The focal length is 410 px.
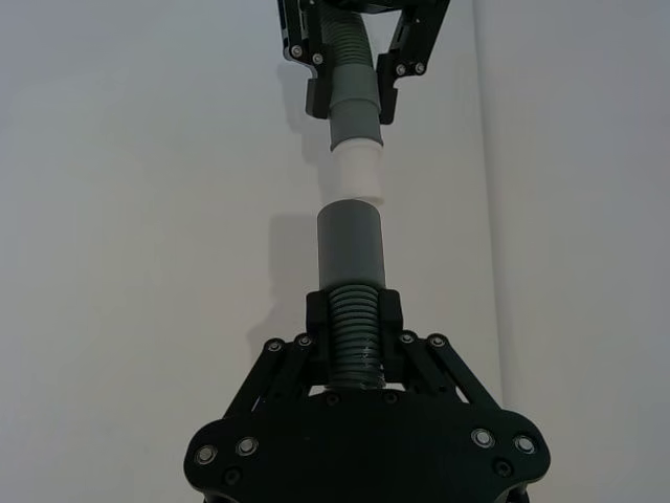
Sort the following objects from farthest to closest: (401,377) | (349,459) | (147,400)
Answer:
(147,400) → (401,377) → (349,459)

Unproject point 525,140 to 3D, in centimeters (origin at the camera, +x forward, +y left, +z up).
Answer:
(35.9, -16.5, 9.7)

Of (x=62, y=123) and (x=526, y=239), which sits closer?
(x=62, y=123)

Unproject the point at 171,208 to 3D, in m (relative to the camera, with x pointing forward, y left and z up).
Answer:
(0.233, 0.094, 0.025)

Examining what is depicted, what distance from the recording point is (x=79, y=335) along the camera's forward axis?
19.9 centimetres

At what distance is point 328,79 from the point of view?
0.626 feet

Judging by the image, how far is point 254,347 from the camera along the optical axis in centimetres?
23.2

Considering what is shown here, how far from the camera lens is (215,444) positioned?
10.3cm

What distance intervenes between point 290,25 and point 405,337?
14.2cm

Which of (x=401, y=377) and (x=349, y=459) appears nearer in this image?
(x=349, y=459)

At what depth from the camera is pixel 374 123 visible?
0.629ft

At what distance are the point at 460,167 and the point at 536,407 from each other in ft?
0.646

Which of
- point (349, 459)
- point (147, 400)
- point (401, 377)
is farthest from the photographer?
point (147, 400)

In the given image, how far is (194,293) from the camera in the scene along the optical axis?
0.226m

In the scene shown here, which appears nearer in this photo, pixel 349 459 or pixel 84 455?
pixel 349 459

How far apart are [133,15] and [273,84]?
95 millimetres

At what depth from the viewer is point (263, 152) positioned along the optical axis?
26.7cm

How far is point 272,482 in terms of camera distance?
0.092m

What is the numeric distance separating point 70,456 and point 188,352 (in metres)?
0.067

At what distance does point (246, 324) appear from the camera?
23.3 centimetres

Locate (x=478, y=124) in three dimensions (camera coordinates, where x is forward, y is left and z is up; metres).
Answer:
(0.367, -0.127, 0.114)

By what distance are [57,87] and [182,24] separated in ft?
0.296

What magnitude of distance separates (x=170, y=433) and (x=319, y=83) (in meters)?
0.185
